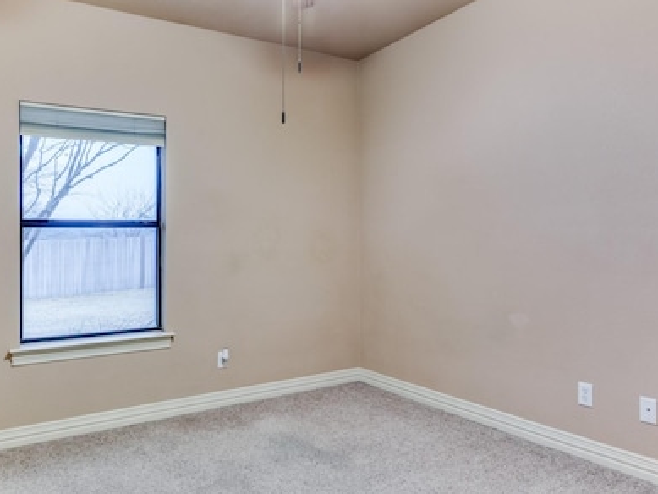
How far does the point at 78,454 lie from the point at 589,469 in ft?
8.76

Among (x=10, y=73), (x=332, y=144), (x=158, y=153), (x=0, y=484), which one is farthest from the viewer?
(x=332, y=144)

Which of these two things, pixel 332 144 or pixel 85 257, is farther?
pixel 332 144

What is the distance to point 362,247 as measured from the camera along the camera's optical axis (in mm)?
4399

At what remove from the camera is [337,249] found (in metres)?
4.31

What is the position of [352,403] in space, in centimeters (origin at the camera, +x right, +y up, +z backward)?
(16, -110, -380)

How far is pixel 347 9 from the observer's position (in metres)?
3.42

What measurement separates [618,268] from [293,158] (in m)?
2.31

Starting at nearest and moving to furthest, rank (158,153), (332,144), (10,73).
(10,73) < (158,153) < (332,144)

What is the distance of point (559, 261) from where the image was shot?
2.99 meters

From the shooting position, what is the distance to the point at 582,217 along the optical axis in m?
2.87

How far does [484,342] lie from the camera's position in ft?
11.1

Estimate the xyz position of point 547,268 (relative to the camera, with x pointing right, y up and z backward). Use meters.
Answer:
(1.21, -0.12, -3.05)

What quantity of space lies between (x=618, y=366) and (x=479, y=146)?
4.85ft

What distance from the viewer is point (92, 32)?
127 inches

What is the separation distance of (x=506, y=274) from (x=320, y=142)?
5.80ft

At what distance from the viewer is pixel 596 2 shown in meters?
2.79

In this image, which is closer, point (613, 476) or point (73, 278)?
point (613, 476)

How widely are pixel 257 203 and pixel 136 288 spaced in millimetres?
1043

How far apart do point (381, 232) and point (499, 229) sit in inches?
43.2

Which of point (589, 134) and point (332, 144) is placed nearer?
point (589, 134)

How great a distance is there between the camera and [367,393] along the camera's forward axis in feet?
13.3

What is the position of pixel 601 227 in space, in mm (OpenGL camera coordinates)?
(1375, 100, -2789)
